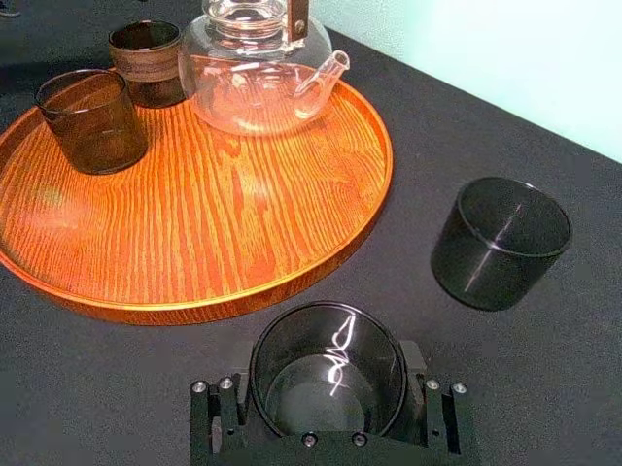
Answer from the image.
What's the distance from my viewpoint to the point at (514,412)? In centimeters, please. 20.6cm
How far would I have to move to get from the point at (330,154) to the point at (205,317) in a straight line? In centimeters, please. 18.3cm
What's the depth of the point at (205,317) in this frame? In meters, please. 0.230m
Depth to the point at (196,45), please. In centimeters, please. 32.4cm
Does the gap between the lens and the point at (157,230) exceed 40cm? No
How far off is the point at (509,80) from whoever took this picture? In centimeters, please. 39.5cm
